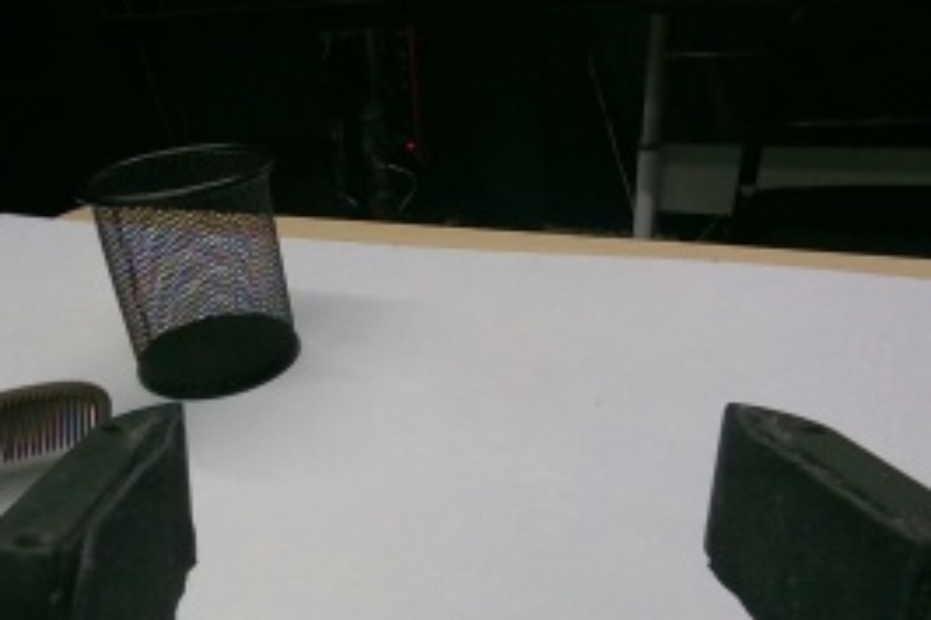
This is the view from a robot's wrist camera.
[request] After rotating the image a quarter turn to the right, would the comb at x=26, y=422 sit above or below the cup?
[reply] above
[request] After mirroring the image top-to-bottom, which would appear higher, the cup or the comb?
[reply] the comb
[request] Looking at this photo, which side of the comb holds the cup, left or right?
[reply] right
